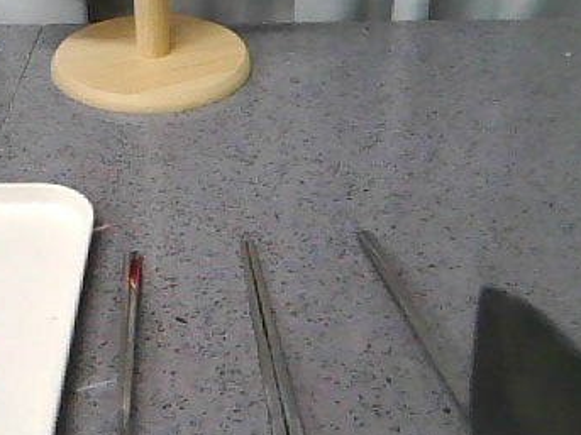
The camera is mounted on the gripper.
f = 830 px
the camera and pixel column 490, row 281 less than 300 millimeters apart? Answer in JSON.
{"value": false}
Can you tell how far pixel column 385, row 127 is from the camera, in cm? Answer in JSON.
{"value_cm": 55.8}
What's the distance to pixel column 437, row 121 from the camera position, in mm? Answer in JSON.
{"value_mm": 570}
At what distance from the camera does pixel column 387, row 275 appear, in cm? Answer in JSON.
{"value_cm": 43.1}
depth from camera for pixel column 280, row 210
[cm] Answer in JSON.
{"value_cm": 47.8}
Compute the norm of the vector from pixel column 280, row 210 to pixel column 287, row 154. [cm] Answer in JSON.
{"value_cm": 5.9}
